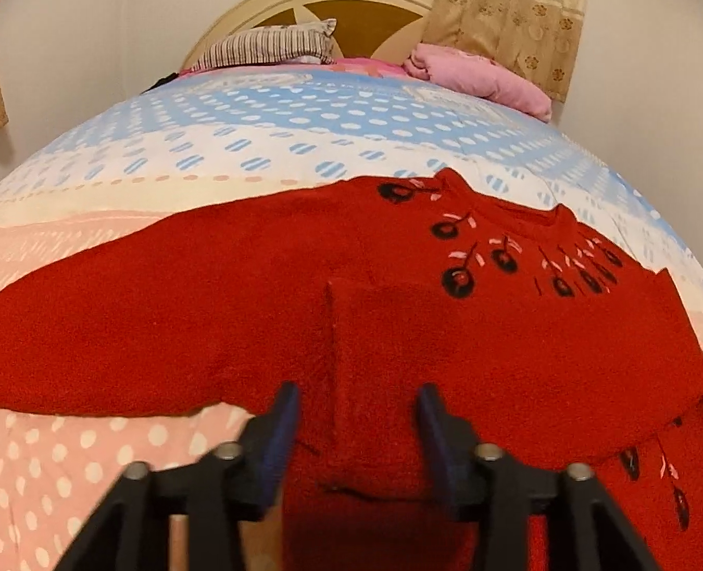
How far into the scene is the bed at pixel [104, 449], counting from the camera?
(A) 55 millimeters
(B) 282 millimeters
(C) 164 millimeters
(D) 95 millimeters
D
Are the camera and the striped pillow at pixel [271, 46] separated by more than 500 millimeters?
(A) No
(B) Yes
B
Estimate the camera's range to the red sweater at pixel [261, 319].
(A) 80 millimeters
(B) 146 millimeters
B
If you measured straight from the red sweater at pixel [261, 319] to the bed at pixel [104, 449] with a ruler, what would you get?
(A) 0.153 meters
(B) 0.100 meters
B
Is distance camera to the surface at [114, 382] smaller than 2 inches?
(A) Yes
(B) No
B
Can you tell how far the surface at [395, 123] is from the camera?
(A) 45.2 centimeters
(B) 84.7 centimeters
A
